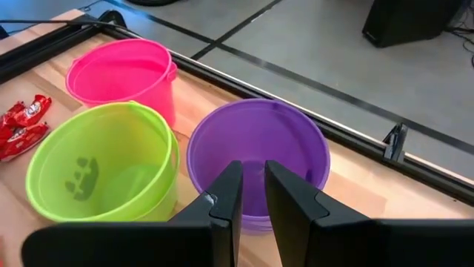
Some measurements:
If the green cup near 102,169 were slid left in the camera's view with the gripper held still, would the two get closer? Answer: No
If the gripper pulled the green cup near 102,169 sideways toward itself, which way would the green cup near 102,169 slide, right or left, from the camera's view? Answer: Right
